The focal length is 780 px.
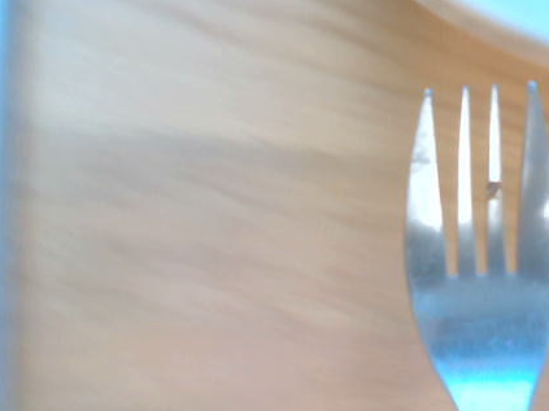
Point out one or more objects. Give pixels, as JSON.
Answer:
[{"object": "fork", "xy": [483, 311]}]

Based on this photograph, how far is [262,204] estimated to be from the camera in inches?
13.03

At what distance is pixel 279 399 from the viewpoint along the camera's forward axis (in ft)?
1.101

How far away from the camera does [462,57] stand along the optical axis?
326 millimetres

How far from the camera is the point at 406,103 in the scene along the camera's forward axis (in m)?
0.328

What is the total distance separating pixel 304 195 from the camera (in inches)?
13.02

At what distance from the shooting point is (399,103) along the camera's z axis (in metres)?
0.328
